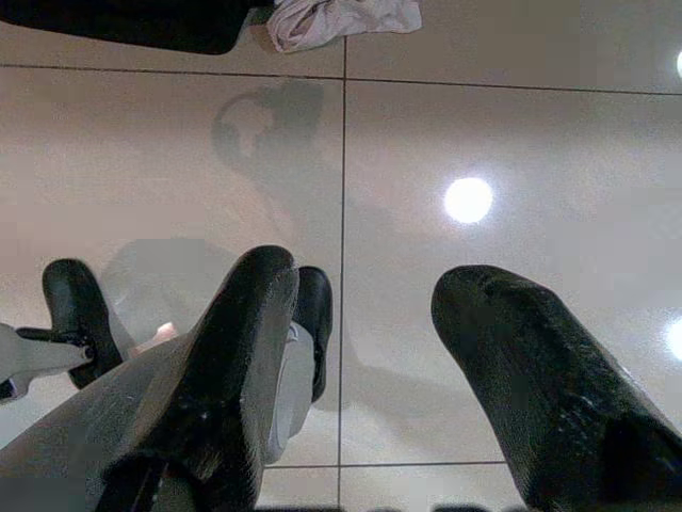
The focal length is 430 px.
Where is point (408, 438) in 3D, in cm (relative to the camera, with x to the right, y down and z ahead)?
(9.7, 27.2, 64.5)

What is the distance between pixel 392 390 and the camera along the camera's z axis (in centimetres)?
64.2

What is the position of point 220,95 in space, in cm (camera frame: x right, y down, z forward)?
(-17.7, -23.0, 61.3)

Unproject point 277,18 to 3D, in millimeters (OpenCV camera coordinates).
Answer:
(-90, -324, 582)

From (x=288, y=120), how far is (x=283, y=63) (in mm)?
81

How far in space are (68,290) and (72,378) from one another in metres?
0.12

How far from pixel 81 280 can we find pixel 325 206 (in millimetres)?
356

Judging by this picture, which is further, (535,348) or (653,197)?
(653,197)

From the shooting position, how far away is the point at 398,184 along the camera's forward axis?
0.63m

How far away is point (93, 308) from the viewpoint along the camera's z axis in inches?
23.42

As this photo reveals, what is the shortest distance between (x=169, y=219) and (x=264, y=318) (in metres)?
0.60

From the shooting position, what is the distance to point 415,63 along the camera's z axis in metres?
0.63

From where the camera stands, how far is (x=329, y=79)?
61.9cm

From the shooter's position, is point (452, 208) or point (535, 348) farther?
point (452, 208)

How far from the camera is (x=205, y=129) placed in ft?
2.02

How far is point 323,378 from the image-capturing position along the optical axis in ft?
2.05

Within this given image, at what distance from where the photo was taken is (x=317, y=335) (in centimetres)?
60.2

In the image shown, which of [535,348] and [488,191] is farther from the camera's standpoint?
[488,191]

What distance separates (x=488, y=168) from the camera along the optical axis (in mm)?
638

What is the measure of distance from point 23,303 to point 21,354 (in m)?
0.20

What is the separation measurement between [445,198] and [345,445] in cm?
39.3
